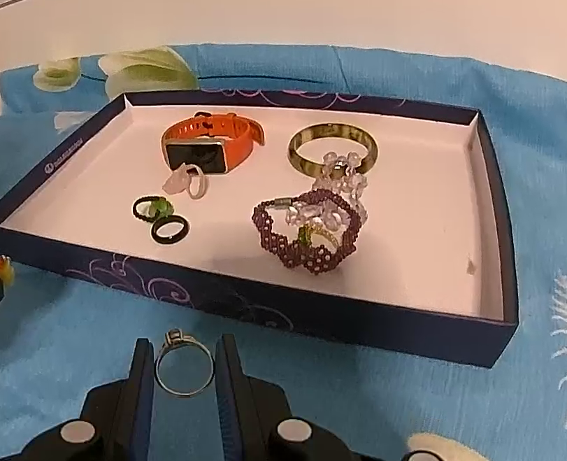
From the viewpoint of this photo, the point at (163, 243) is 236 millimetres away.
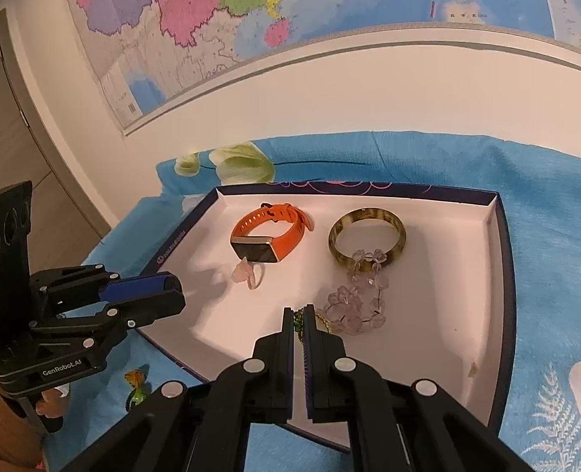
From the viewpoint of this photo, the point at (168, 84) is 340 millimetres away.
